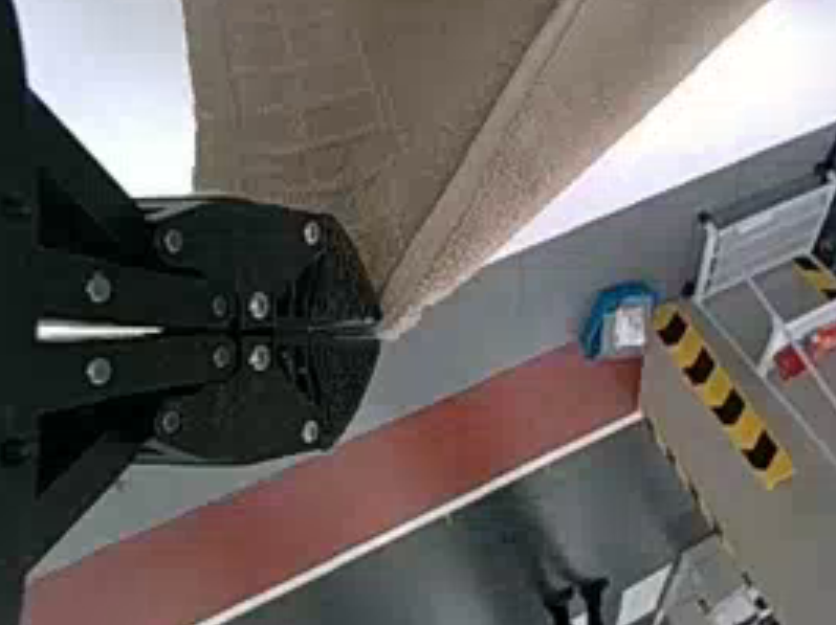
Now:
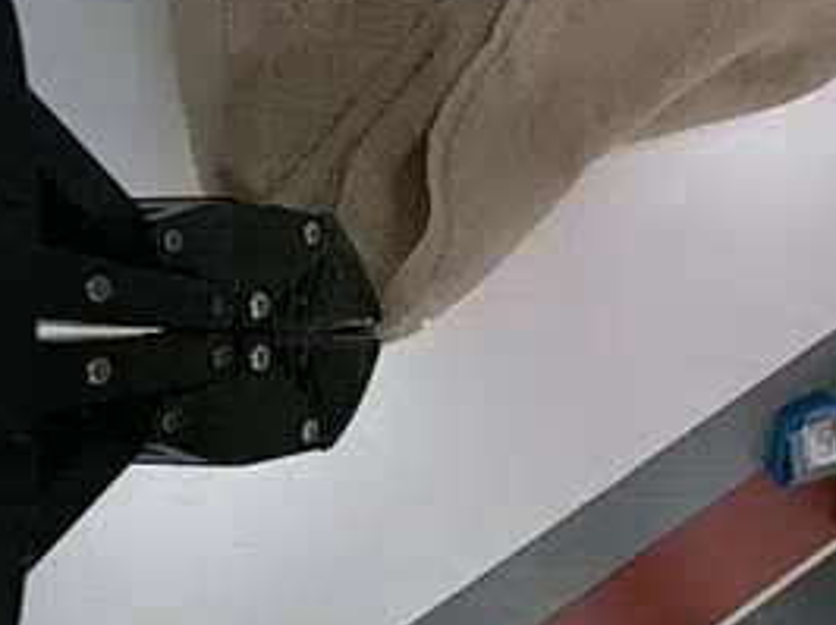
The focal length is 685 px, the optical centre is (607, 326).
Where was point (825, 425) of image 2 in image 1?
[637, 312]
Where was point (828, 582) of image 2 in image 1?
[615, 450]
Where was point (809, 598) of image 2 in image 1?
[596, 461]
